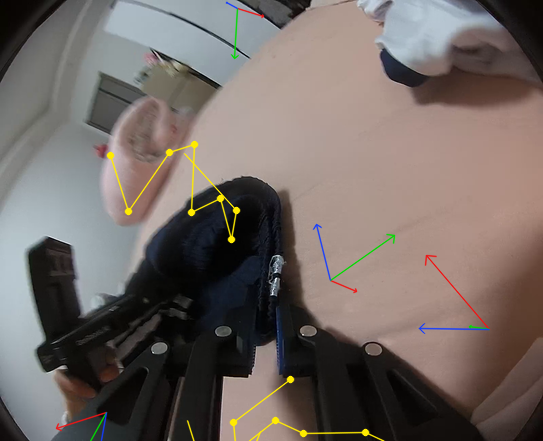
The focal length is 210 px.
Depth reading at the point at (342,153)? 12cm.
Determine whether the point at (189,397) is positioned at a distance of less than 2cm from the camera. No.
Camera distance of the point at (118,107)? 194cm.
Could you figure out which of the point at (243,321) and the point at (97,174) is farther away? The point at (97,174).
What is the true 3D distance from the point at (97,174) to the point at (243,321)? 277cm.
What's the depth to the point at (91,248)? 166cm.
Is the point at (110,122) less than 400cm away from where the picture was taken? Yes.
